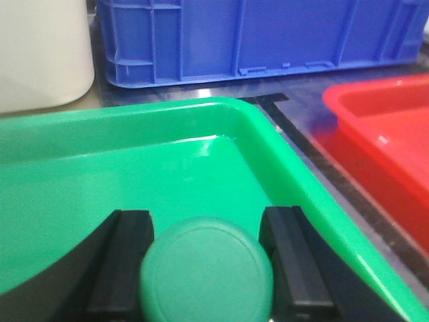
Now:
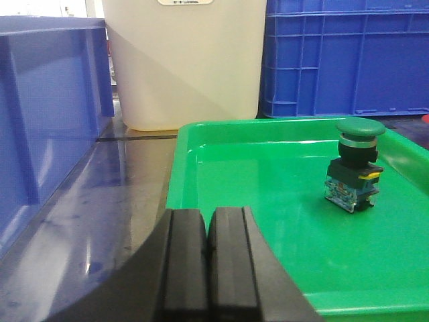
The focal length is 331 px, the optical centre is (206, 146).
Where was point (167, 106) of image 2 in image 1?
out of view
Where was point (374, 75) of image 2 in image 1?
[263, 18]
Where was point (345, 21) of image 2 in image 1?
out of view
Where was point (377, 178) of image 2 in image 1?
out of view
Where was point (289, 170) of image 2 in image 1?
hidden
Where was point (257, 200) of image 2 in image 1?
out of view
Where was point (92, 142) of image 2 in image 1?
out of view
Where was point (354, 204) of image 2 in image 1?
out of view
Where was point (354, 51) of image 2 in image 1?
out of view
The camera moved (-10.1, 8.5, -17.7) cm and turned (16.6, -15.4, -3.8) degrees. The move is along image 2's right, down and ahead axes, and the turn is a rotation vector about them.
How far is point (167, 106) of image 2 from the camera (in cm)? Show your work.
Same point in image 1: out of view, so can't triangulate
Depth: about 49.7 cm
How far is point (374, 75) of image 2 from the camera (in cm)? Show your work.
Same point in image 1: (263, 18)
Lens distortion: small
With the camera's turn undone = (263, 18) rotated by (-16.6, 15.4, 3.8) degrees = (360, 121)
Parallax in y = 121 - 75 = 46 px
Pixels from centre = 121 - 146 = -25 px
Depth = (focal length * move down - pixels from centre * move ahead) / parallax = (331 * 8.5 - (-25) * (-17.7)) / 46 = (2813.5 - 442.5) / 46 = 2371 / 46 = 51.5 cm
